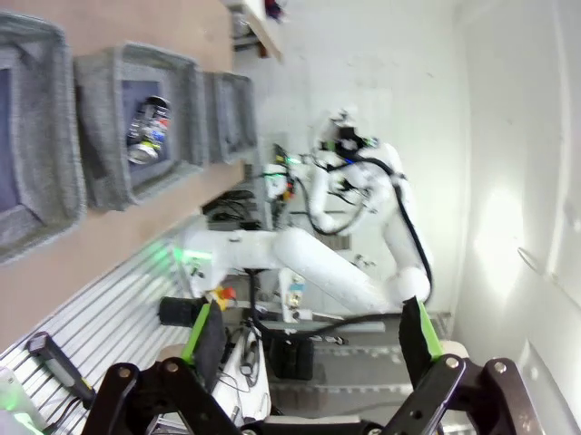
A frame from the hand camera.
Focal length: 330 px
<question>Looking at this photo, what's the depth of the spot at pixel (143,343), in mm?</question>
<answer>722 mm</answer>
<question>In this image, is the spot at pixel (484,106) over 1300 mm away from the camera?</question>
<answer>Yes</answer>
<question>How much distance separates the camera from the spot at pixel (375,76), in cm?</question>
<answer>322.9 cm</answer>
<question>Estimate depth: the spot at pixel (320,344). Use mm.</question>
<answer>3731 mm</answer>
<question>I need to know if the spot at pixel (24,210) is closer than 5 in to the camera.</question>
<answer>No</answer>
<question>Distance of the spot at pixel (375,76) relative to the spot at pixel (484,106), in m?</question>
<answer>1.197 m</answer>
